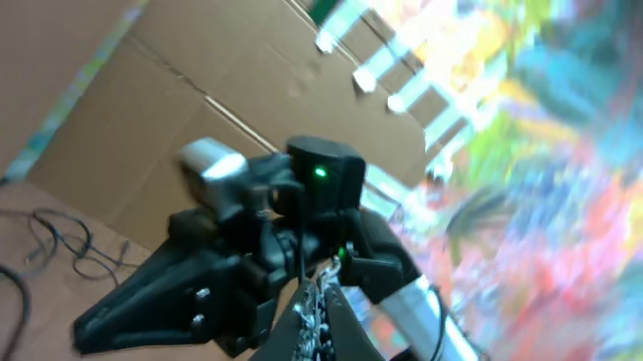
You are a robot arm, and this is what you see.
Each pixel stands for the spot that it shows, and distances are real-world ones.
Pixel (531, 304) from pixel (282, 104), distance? 118.2 centimeters
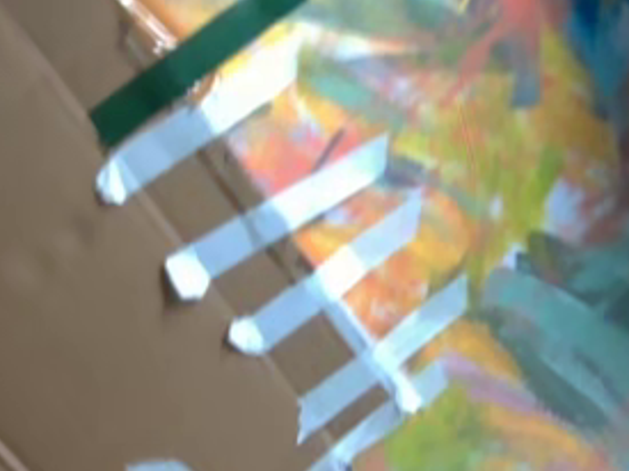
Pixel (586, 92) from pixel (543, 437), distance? 53.7 centimeters
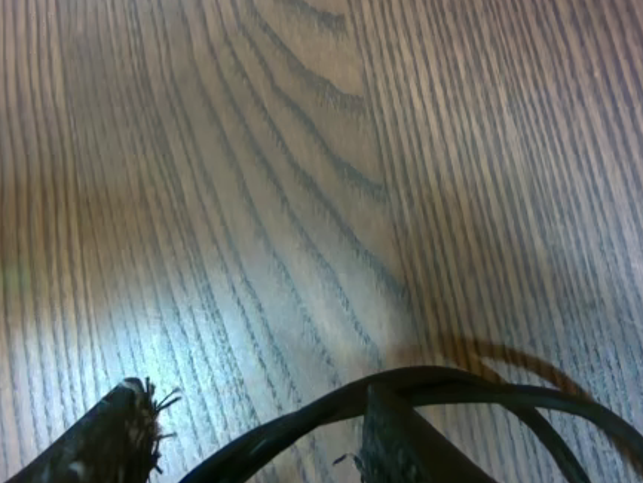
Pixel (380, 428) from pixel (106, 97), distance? 17.1 centimeters
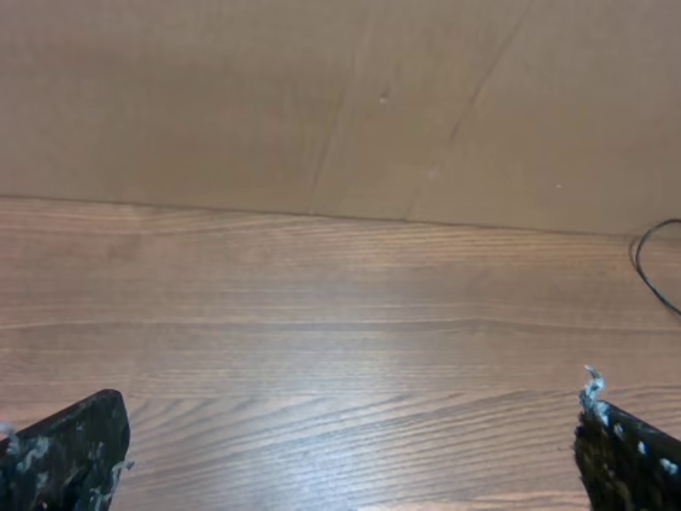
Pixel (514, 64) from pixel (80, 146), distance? 48.2 centimeters
